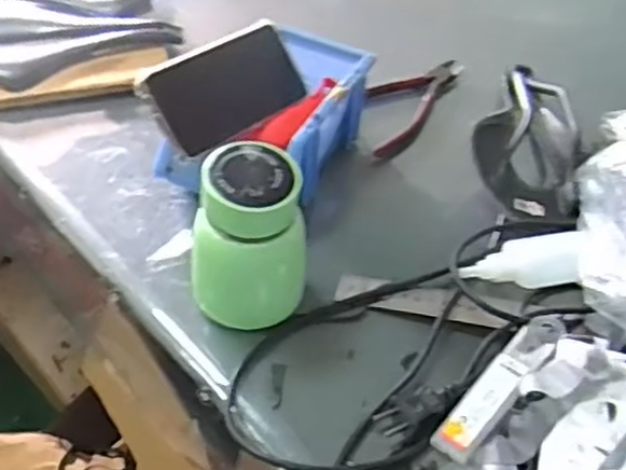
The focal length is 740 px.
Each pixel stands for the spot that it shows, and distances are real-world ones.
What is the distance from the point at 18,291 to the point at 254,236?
42.13 inches

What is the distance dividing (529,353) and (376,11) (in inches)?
31.34

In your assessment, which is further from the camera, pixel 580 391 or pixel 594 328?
pixel 594 328

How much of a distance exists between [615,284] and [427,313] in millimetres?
125

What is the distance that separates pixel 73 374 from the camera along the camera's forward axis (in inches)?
51.11

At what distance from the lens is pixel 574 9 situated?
98.6cm

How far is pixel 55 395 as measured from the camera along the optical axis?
51.86 inches

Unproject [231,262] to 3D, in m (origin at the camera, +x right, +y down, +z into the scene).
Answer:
(-0.058, 0.020, 0.516)

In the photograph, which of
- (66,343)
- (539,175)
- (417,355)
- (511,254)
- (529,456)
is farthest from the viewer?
(66,343)

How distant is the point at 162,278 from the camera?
57.4 cm

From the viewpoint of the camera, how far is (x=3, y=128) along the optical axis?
69.7cm

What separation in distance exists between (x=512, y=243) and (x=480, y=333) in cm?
10.2

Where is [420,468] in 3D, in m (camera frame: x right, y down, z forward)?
(0.069, 0.152, 0.477)

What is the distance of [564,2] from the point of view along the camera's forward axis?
39.36 inches

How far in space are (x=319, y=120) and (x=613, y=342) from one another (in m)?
0.275

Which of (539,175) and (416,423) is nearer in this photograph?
(416,423)

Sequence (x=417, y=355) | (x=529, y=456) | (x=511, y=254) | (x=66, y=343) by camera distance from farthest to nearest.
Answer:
1. (x=66, y=343)
2. (x=511, y=254)
3. (x=417, y=355)
4. (x=529, y=456)

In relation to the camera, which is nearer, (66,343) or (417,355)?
(417,355)

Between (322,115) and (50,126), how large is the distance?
27.0cm

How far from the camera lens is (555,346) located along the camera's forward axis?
526 mm

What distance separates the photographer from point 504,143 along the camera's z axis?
66.5 centimetres

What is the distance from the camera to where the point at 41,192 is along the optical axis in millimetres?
636

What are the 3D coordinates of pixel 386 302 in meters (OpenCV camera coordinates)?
(0.054, 0.052, 0.563)
